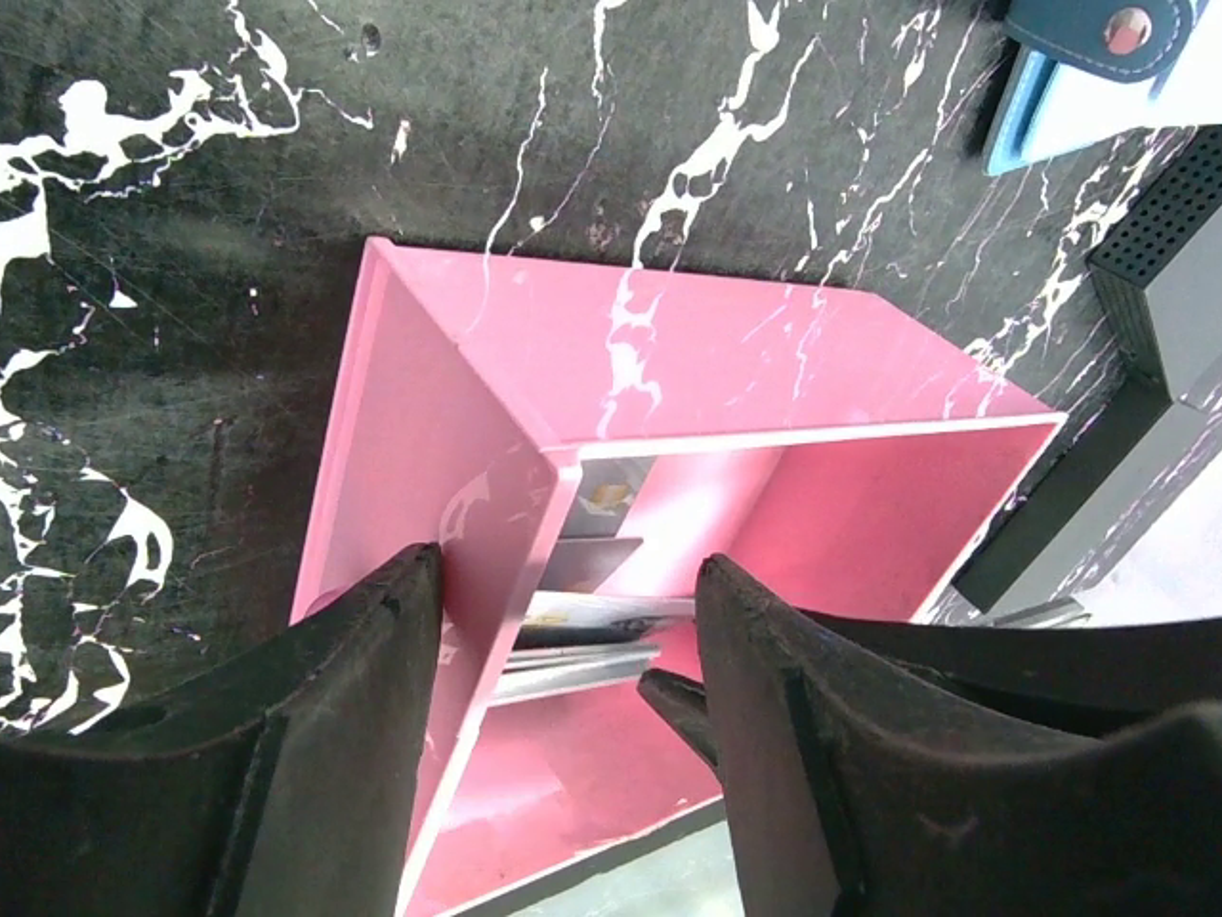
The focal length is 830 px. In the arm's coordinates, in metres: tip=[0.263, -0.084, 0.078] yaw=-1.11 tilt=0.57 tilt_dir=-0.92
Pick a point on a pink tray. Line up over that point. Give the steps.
Pink tray: at (816, 383)
Where the gripper would land: (419, 376)
Error right in the image ≈ 0.065 m
Error up in the image ≈ 0.010 m
Image right, in the arm's axes = (cos(yaw), sin(yaw)) = (cos(-1.11), sin(-1.11)) = (0.445, -0.896)
Image up, in the arm's axes = (-sin(yaw), cos(yaw)) = (0.896, 0.445)
Move = error right × image right + error up × image up = 0.065 × (0.445, -0.896) + 0.010 × (0.896, 0.445) = (0.038, -0.054) m
Goal = tip + move = (0.263, -0.084) + (0.038, -0.054) = (0.301, -0.138) m
Length of the move = √(0.038² + (-0.054)²) = 0.066 m
Lined up to begin with (within 0.02 m)? 0.066 ≥ 0.02, so no
